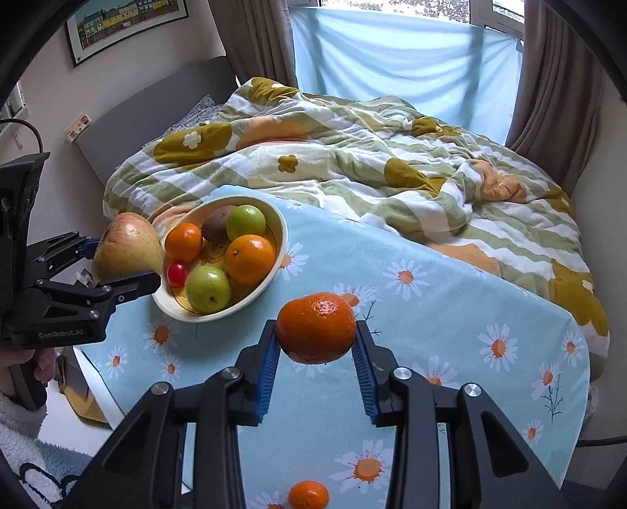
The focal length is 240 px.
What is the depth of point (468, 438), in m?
0.043
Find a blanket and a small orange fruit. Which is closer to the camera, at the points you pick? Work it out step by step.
Blanket: pixel (388, 166), depth ≈ 61.2 cm
Small orange fruit: pixel (316, 327), depth ≈ 9.7 cm
Depths: 9.7 < 61.2
Closer to the camera: small orange fruit
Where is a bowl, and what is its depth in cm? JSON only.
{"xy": [164, 296], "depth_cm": 26.4}
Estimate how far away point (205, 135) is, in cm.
74.9
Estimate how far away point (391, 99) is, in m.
0.945
